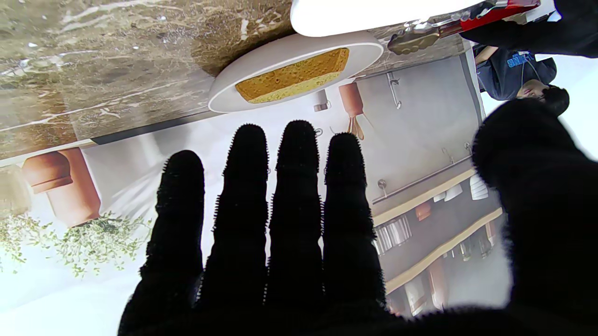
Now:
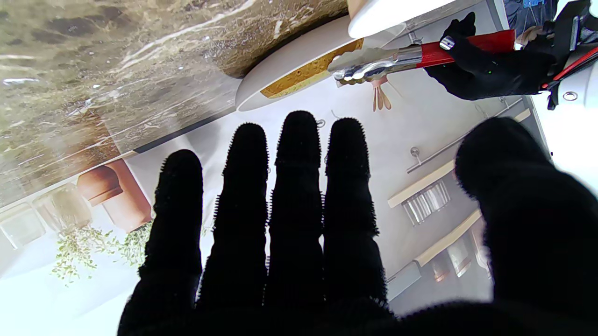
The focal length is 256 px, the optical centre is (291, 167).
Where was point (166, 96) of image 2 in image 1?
[123, 79]
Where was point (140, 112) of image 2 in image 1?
[93, 92]
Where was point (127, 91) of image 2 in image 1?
[72, 61]
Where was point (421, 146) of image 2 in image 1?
[388, 180]
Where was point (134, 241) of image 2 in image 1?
[75, 237]
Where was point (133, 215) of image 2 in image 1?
[78, 209]
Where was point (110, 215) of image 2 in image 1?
[52, 206]
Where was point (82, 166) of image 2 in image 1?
[27, 146]
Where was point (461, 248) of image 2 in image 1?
[417, 287]
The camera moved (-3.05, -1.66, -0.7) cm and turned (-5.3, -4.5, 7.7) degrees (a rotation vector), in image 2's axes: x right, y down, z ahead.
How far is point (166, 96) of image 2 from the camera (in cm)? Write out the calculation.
Match in image 1: (123, 79)
Lens distortion: small
With the camera's turn undone = (123, 79) rotated by (5.3, 4.5, -7.7) degrees = (134, 79)
Disparity in x = 134 − 166 = -32 px
Pixels from centre = 134 − 291 = -157 px
Depth = (focal length × move right − pixels from centre × move ahead) / disparity = (256 × (-3.05) − (-157) × (-0.7)) / (-32) = (-780.8 − 109.9) / (-32) = -890.7 / (-32) = 27.8 cm
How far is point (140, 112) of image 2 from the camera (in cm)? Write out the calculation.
Match in image 1: (93, 92)
Lens distortion: small
With the camera's turn undone = (93, 92) rotated by (5.3, 4.5, -7.7) degrees = (109, 96)
Disparity in x = 109 − 140 = -31 px
Pixels from centre = 109 − 291 = -182 px
Depth = (focal length × move right − pixels from centre × move ahead) / disparity = (256 × (-3.05) − (-182) × (-0.7)) / (-31) = (-780.8 − 127.4) / (-31) = -908.2 / (-31) = 29.3 cm
